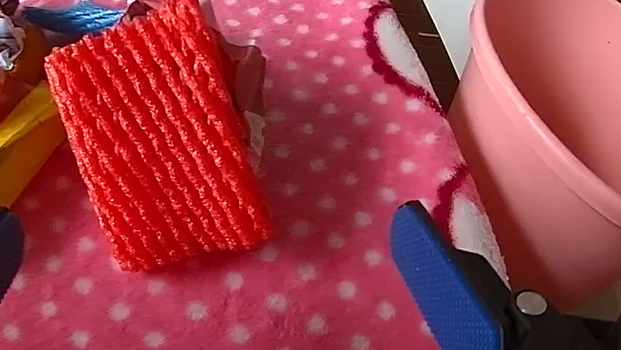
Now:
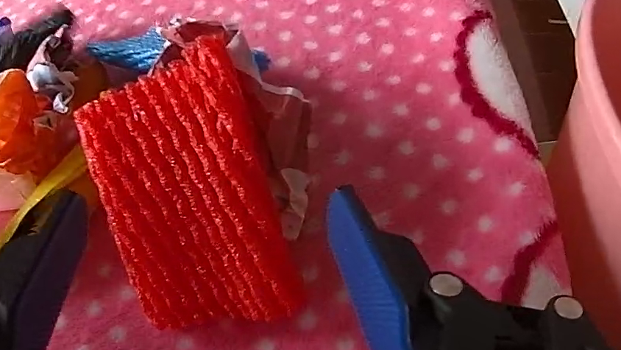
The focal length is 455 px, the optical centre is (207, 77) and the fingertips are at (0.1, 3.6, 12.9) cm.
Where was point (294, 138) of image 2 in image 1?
[256, 85]
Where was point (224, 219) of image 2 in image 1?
[201, 152]
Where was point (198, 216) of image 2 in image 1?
[174, 152]
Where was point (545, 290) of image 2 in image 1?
[467, 216]
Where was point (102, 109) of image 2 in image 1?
[78, 53]
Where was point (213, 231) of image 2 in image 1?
[189, 166]
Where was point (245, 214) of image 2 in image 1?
[222, 146]
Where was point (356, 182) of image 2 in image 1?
[290, 136]
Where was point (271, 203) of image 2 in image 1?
[241, 138]
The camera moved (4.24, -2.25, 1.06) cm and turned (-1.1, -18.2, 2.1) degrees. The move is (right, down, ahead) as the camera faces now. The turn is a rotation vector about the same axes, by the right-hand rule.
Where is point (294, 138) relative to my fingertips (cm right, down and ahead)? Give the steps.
In image 1: (256, 85)
Lens distortion: small
With the camera's turn undone = (256, 85) rotated by (1.1, 18.2, -2.1) degrees = (413, 72)
Disparity in x = 413 - 294 = 119 px
Pixels from centre = 413 - 207 = 206 px
Depth = (focal length * move right - pixels from centre * move ahead) / disparity = (455 * 4.24 - 206 * 1.06) / 119 = (1929.2 - 218.36) / 119 = 1710.84 / 119 = 14.4 cm
Right of the camera = (x - centre x) * depth / focal length = (294 - 207) * 14.4 / 455 = 2.8 cm
Down from the camera = (y - centre y) * depth / focal length = (138 - 77) * 14.4 / 455 = 1.9 cm
Offset = (right, down, depth) - fingertips = (2.8, 1.9, 14.4) - (0.1, 3.6, 12.9) = (2.7, -1.7, 1.5) cm
Between the fingers? no
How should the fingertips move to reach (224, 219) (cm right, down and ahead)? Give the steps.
In image 1: (201, 152)
Lens distortion: small
With the camera's turn undone = (201, 152) rotated by (1.1, 18.2, -2.1) degrees = (353, 144)
Disparity in x = 353 - 224 = 129 px
Pixels from centre = 353 - 207 = 146 px
Depth = (focal length * move right - pixels from centre * move ahead) / disparity = (455 * 4.24 - 146 * 1.06) / 129 = (1929.2 - 154.76) / 129 = 1774.44 / 129 = 13.8 cm
Right of the camera ~ 0.5 cm
Down from the camera ~ 4.5 cm
Offset = (right, down, depth) - fingertips = (0.5, 4.5, 13.8) - (0.1, 3.6, 12.9) = (0.4, 0.9, 0.9) cm
Between the fingers? maybe
